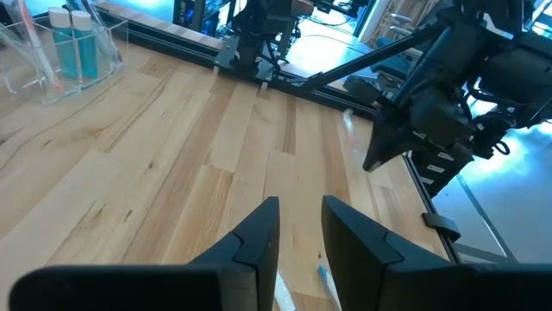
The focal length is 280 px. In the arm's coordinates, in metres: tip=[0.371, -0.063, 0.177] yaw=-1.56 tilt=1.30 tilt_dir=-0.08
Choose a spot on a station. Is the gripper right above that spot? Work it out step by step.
Station: pixel (70, 52)
Going straight down, the gripper lands: below the image
Error right in the image ≈ -0.280 m
Error up in the image ≈ 0.321 m
Image right, in the arm's axes = (cos(yaw), sin(yaw)) = (cos(-1.56), sin(-1.56)) = (0.011, -1.000)
Image up, in the arm's axes = (-sin(yaw), cos(yaw)) = (1.000, 0.011)
Move = error right × image right + error up × image up = -0.280 × (0.011, -1.000) + 0.321 × (1.000, 0.011) = (0.318, 0.284) m
New position = tip + move = (0.371, -0.063) + (0.318, 0.284) = (0.689, 0.221) m
Length of the move = √(0.318² + 0.284²) = 0.426 m
Lined up (within 0.02 m)? 0.426 ≥ 0.02, so no
